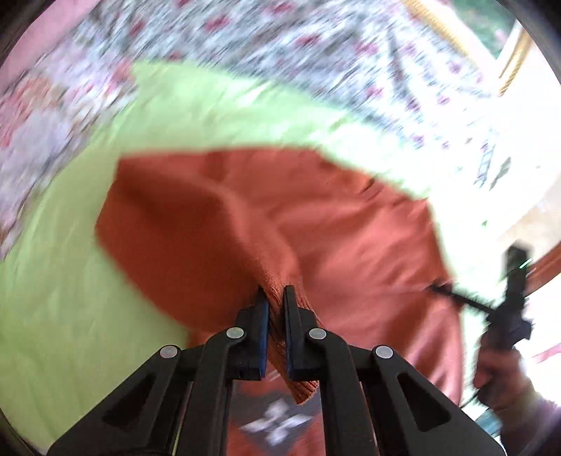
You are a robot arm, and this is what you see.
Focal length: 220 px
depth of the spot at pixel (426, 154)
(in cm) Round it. The distance between the lens and the spot at pixel (426, 154) is 47 cm.
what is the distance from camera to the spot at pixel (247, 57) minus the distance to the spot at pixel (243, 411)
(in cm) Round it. From the viewpoint, the spot at pixel (247, 57) is farther than the spot at pixel (243, 411) by approximately 14 cm.
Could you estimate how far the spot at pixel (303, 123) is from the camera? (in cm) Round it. The distance between the lens and the spot at pixel (303, 123) is 40 cm.
